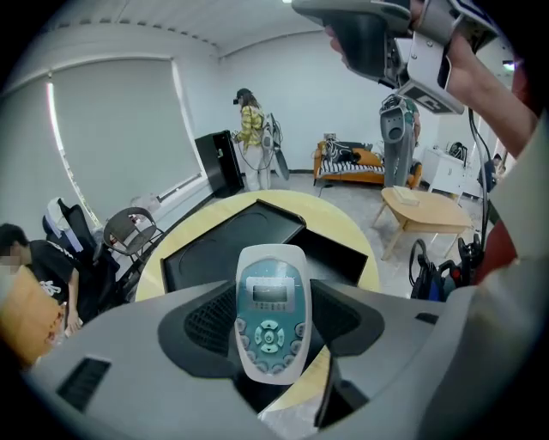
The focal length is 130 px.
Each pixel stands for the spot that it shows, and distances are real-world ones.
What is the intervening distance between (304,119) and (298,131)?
0.264m

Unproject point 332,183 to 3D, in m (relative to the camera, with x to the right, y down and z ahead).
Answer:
(0.983, -0.605, 2.052)

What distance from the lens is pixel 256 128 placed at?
143.0cm

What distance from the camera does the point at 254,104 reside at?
1324 mm

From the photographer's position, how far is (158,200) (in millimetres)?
1640

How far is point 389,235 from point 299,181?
1.742m

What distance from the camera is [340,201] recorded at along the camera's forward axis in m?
1.632

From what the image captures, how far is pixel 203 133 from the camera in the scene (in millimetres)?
2093

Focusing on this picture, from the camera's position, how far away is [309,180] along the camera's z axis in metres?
2.373

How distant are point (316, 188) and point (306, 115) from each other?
1.442 m

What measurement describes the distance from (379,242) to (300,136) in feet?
7.678

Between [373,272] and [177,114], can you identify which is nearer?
[373,272]

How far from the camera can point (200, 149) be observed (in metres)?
1.877

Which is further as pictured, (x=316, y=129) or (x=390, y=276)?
(x=316, y=129)

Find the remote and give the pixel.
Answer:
(271, 303)

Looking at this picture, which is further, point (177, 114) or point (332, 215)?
point (177, 114)

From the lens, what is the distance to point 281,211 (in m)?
0.264

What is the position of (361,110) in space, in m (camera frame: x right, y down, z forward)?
(1.479, -1.847, 1.566)
